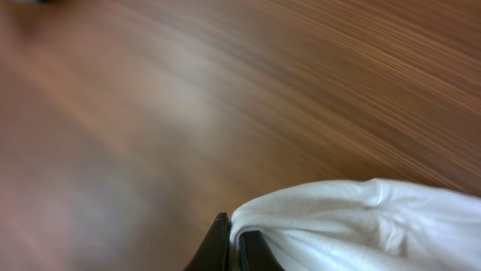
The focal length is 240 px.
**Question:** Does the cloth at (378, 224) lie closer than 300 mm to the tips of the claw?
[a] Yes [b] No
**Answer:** a

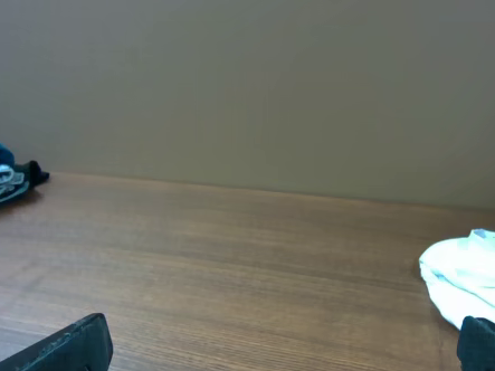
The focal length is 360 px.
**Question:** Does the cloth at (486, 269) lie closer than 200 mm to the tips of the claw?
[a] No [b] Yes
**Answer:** a

